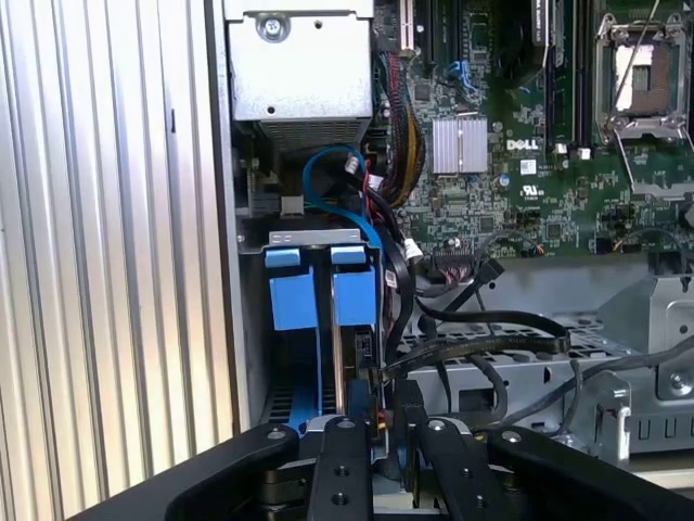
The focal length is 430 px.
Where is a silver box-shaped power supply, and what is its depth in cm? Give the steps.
Location: (299, 54)
Endpoints: (232, 75), (371, 75)
Span in pixels = 371 − 232 = 139 px
Actual span ≈ 6.2 cm
Distance from the camera = focal length × actual span / span in pixels = 430 × 6.2 / 139 = 19.2 cm
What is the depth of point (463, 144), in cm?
33.7
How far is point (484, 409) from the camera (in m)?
0.287
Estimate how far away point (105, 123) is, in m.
0.341
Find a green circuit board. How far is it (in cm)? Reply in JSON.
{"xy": [572, 203], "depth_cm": 35.5}
